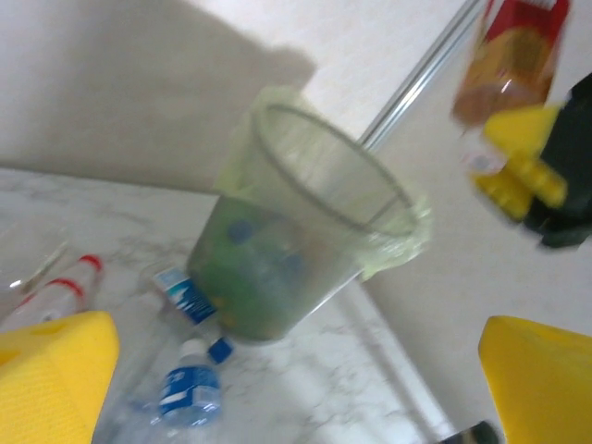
As viewed by the camera, the gripper fingers sit, relative to the held bottle seen at [512, 55], on the left.
If the robot picked up the held bottle seen at [512, 55], it would carry it to the bin seen at [306, 231] by moving it to the left in the frame.
The vertical direction in the image that takes the gripper away from the held bottle seen at [512, 55] is down.
